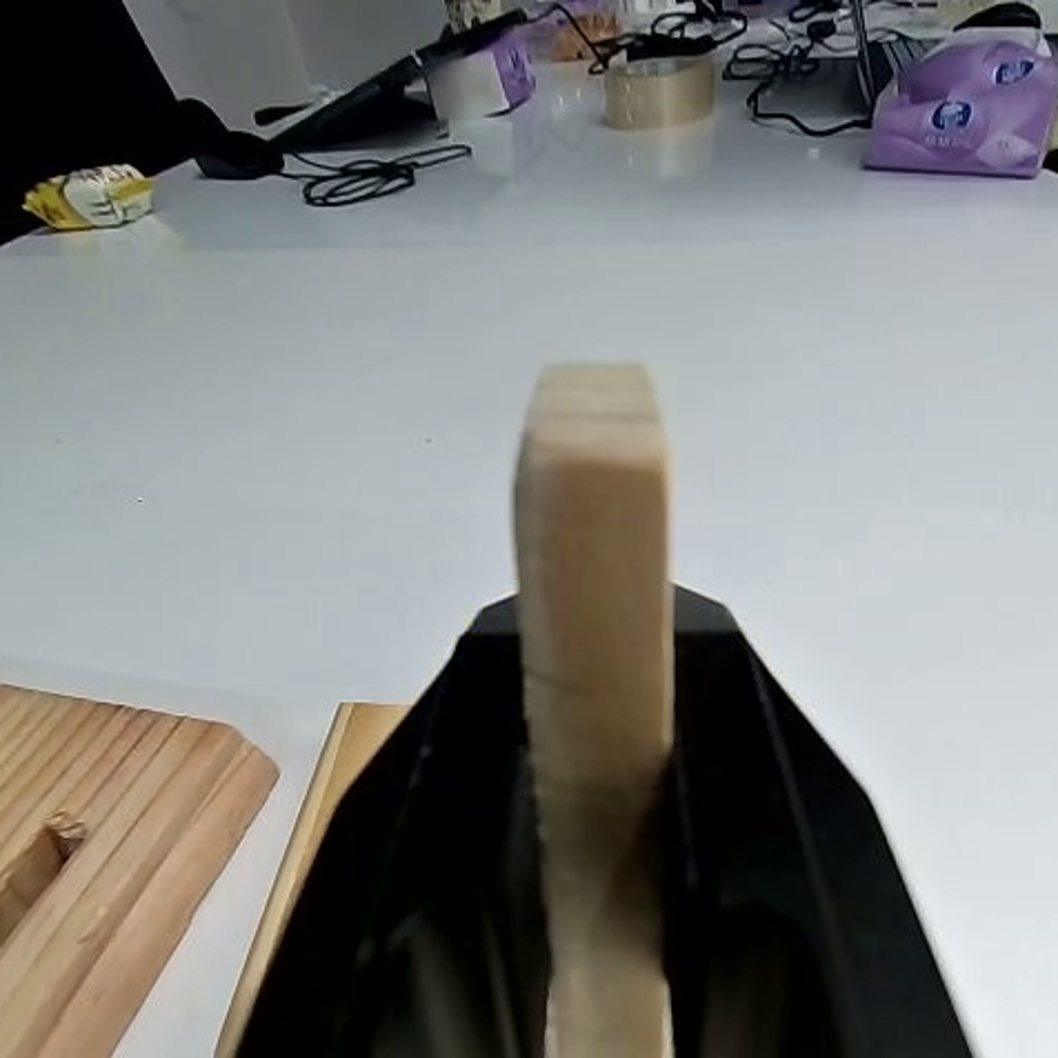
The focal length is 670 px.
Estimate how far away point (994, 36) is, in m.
0.45
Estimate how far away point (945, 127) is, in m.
0.47
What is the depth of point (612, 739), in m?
0.06
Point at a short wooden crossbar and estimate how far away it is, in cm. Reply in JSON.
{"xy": [590, 527], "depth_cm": 5.7}
